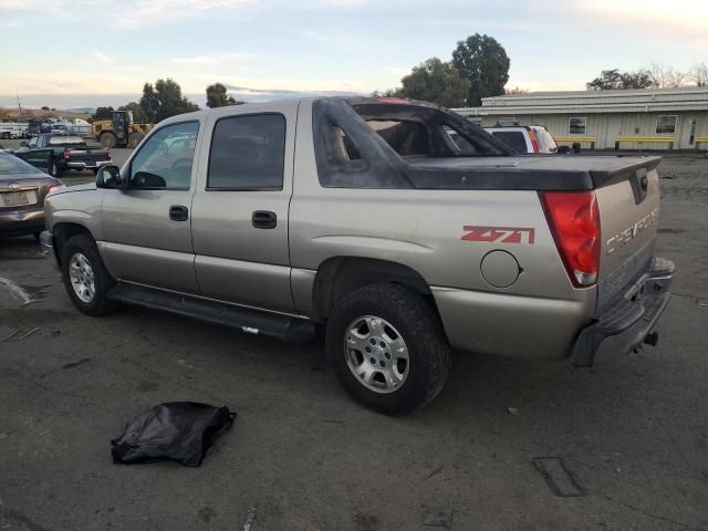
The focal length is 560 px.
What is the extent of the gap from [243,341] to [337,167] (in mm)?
2016

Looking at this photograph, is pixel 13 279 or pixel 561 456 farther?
pixel 13 279

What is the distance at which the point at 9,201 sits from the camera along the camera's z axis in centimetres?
819

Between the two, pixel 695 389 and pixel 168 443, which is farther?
pixel 695 389

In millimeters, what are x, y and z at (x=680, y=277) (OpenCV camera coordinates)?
(3798, 135, 6516)

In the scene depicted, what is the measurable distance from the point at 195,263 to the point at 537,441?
2.66 m

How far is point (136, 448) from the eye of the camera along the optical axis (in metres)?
3.06

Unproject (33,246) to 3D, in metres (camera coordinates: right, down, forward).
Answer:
(-5.34, -0.32, 9.35)

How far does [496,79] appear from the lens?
78.2 m

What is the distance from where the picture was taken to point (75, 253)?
539 cm

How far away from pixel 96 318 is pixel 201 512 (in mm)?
3384

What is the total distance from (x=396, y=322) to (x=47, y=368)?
9.31 ft

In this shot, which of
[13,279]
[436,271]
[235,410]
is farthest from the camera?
[13,279]

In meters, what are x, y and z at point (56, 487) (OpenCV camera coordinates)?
(-1.50, 1.12, 2.84)

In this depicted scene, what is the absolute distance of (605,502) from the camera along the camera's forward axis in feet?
8.66

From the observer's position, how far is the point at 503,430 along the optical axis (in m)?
3.32

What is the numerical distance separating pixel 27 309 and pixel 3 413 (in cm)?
250

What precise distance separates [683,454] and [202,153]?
3.63m

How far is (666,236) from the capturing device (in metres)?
8.99

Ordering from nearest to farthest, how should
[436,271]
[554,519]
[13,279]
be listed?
[554,519] < [436,271] < [13,279]

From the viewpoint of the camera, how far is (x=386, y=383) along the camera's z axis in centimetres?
342

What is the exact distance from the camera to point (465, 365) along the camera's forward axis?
13.9ft
